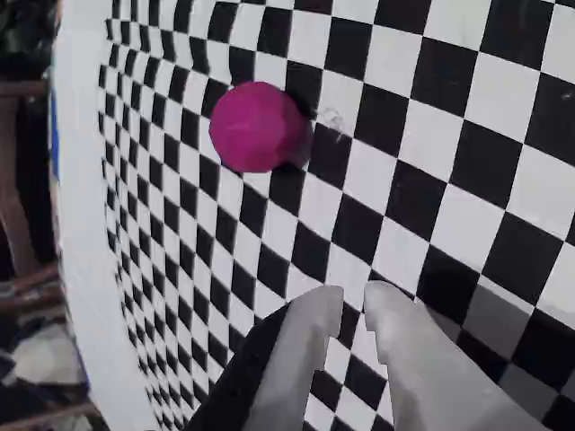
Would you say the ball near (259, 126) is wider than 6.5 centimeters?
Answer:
no
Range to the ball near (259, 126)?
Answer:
16.5 centimeters
